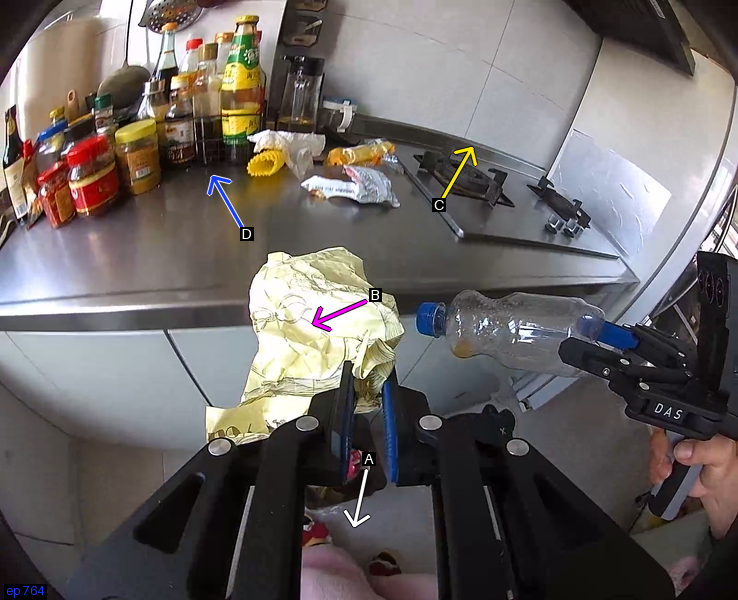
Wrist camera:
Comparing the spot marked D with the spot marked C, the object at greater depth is the spot marked C.
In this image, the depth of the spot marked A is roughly 0.70 m.
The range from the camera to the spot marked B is 0.14 m.
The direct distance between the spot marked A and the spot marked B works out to 0.92 m.
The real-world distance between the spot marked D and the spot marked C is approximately 0.77 m.
